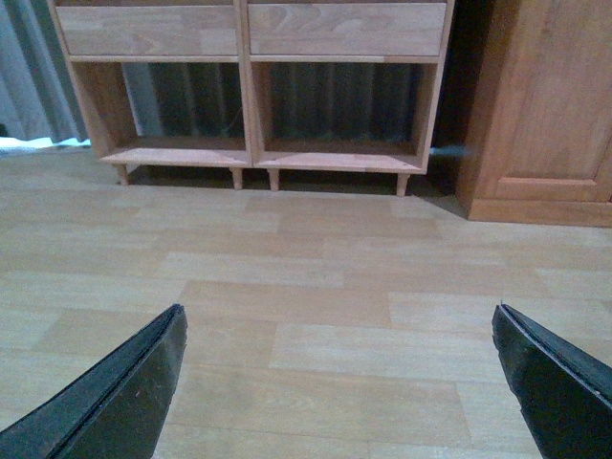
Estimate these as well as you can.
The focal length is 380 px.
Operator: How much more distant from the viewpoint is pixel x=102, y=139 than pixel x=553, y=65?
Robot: Around 16.7 inches.
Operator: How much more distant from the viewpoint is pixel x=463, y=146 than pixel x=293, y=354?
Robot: Around 19.0 inches.
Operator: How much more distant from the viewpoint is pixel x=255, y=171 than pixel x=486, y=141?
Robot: Around 15.6 inches.
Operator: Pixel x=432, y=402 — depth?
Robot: Around 25.8 inches.
